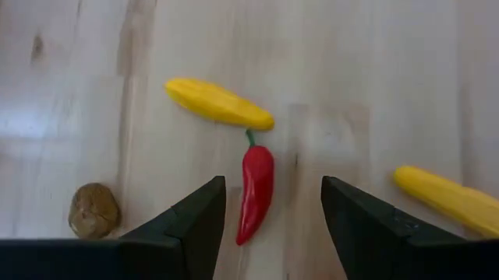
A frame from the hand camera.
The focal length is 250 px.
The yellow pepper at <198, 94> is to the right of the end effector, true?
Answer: No
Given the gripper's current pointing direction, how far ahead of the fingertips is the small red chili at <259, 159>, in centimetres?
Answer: 2.2
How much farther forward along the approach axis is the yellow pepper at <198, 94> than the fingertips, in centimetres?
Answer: 3.7
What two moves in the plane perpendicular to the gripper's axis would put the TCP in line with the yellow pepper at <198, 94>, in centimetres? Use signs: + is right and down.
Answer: [-3.8, -3.4]
